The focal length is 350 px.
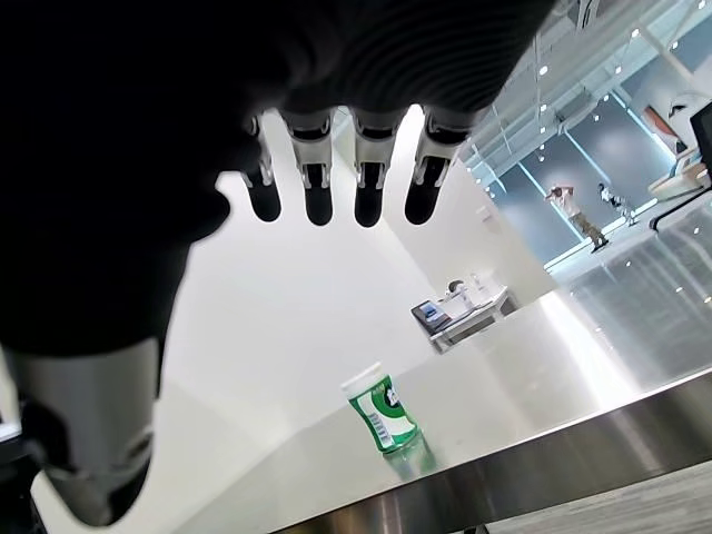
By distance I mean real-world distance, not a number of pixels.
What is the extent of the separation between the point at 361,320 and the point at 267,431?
2.134 feet

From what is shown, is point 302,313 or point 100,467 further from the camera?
point 302,313

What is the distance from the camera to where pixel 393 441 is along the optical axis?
1.199 feet

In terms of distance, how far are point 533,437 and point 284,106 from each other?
0.722 ft

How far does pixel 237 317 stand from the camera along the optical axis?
3.478 feet

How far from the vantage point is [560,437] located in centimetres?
19.8

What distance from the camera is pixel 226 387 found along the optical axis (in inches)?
36.10

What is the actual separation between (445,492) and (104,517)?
221 mm

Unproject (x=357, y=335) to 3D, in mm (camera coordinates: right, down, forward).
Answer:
(72, 203, 1381)

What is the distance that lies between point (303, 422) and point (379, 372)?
0.698 m

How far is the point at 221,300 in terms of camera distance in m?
1.062

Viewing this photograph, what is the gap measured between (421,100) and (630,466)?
0.701 feet

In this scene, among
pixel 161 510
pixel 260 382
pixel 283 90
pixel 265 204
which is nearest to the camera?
pixel 283 90

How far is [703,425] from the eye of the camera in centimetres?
16.5

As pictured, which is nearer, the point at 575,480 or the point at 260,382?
the point at 575,480

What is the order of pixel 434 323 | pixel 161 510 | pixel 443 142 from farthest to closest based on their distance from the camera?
pixel 434 323 > pixel 161 510 > pixel 443 142

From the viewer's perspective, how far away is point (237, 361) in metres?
0.977

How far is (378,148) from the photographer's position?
14.7cm

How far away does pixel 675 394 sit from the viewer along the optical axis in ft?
0.560

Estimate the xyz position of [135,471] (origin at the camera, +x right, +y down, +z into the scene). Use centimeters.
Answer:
(-4.1, 3.8, 7.1)

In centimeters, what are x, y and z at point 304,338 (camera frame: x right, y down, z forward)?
(-11.9, 18.5, 118.5)
